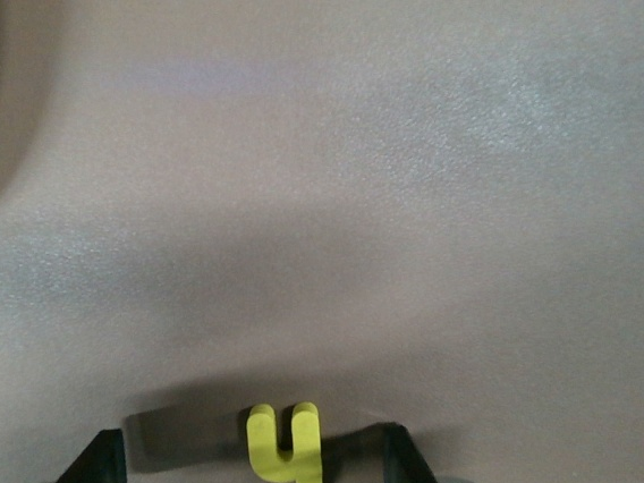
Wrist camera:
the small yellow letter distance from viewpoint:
13.9 cm
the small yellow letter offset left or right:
1.8 cm to the right
